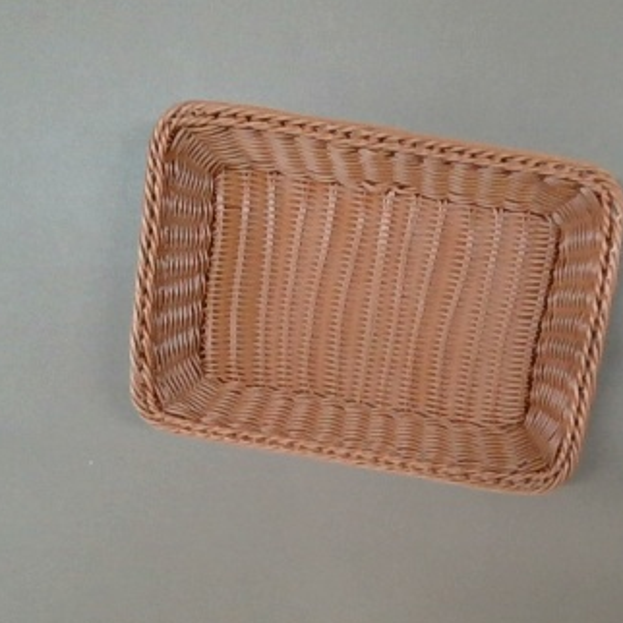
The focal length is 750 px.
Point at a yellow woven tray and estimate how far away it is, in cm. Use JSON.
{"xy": [364, 295], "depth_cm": 60.4}
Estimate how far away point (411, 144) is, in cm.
53.0
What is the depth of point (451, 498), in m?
0.635
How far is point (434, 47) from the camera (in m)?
0.570
